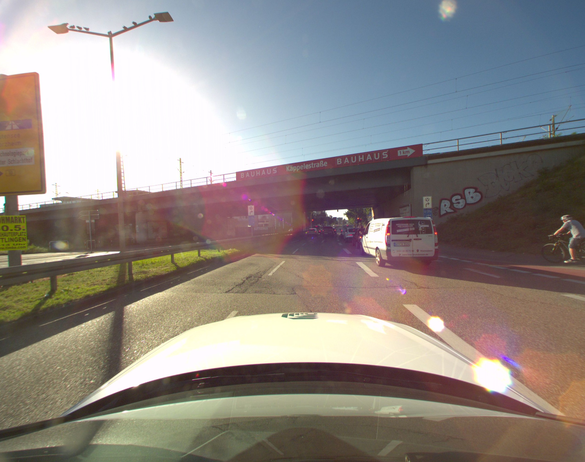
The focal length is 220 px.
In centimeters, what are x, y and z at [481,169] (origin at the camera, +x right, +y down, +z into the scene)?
(1386, -448, 1639)

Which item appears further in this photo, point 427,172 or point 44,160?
point 427,172

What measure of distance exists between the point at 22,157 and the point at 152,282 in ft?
14.8

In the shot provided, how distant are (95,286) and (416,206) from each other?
64.7 ft

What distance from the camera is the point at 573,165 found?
1272 cm

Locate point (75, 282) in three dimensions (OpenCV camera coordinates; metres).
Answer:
(-5.69, 1.33, 5.62)

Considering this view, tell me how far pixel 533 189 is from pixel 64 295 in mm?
21141

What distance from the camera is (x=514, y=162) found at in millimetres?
15667

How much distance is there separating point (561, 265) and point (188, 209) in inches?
1530

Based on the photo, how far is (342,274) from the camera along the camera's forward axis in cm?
668

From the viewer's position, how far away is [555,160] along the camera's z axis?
1489 centimetres

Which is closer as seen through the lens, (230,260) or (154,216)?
(230,260)

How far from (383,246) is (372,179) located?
1460 cm

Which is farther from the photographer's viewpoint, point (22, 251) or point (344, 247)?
point (22, 251)

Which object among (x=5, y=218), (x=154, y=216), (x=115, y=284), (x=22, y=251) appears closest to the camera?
(x=115, y=284)

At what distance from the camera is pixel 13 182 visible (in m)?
5.65

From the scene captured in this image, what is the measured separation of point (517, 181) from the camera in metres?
15.7

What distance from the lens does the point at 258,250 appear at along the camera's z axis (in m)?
14.4

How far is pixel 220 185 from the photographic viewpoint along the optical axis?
2460 cm

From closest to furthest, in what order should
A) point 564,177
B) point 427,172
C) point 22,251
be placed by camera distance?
point 564,177 < point 427,172 < point 22,251

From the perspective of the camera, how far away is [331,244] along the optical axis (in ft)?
57.2

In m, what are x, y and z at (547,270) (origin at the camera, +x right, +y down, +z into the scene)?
(7.37, 1.17, 6.42)

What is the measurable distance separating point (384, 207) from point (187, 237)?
34.6 meters
